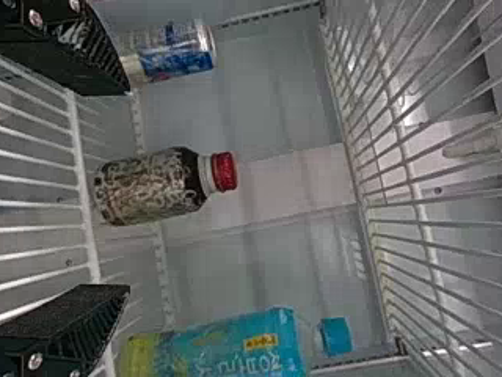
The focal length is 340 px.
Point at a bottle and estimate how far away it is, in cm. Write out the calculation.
Position in the image: (152, 186)
Endpoints: (95, 200), (234, 168)
Span in pixels = √((234 − 95)² + (200 − 168)²) = 143 px
Actual span ≈ 12.9 cm
Distance from the camera = focal length × actual span ÷ span in pixels = 340 × 12.9 ÷ 143 = 30.7 cm
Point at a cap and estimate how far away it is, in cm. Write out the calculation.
Position in the image: (225, 173)
Endpoints: (222, 153), (226, 190)
Span in pixels = √((226 − 222)² + (190 − 153)²) = 37 px
Actual span ≈ 3.5 cm
Distance from the camera = focal length × actual span ÷ span in pixels = 340 × 3.5 ÷ 37 = 32.2 cm
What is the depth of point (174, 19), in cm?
42.9
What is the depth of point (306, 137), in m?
0.477
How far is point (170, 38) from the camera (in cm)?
32.2
